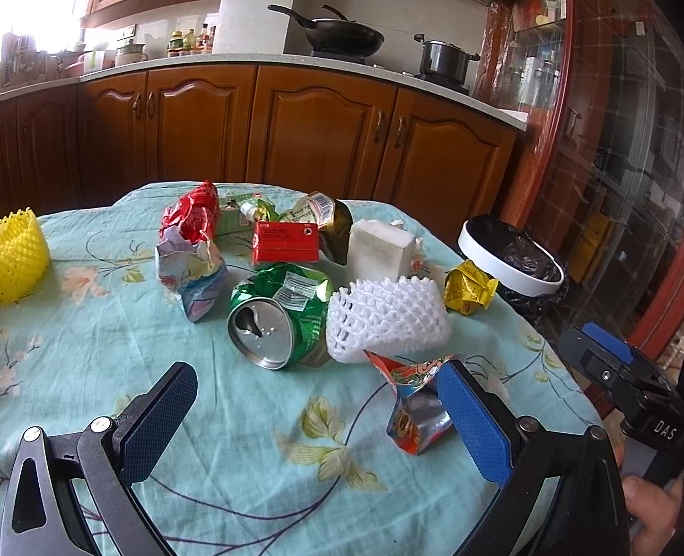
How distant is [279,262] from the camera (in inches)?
9.29

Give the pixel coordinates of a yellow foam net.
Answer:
(13, 257)

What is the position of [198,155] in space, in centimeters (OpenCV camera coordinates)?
(-51.7, -45.4, 91.4)

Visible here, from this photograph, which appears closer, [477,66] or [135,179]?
[135,179]

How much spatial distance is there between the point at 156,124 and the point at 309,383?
1.14 metres

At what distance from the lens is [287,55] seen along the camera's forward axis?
708 mm

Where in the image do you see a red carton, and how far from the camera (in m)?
(285, 242), 0.218 m

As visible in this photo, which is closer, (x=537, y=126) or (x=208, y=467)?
(x=208, y=467)

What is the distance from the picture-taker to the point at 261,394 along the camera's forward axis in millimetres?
173

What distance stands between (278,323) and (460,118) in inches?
37.30

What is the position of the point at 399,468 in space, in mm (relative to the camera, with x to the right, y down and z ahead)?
(38, 116, 149)

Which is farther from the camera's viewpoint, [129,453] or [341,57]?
[341,57]

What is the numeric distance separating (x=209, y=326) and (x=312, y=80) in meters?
0.87

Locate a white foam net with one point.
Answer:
(386, 321)

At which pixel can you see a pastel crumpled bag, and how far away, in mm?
(192,276), 202 mm

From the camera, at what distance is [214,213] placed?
291mm

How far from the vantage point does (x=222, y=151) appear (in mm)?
908

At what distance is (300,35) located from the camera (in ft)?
3.03

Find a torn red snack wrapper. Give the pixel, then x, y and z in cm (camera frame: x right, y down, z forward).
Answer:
(416, 393), at (4.8, 7.3, 17.0)

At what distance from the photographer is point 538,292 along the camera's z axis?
1.151 feet

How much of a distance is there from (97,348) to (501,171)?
1.15 m

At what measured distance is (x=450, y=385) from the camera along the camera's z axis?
0.10 meters

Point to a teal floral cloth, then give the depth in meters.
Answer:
(92, 328), 0.170 meters
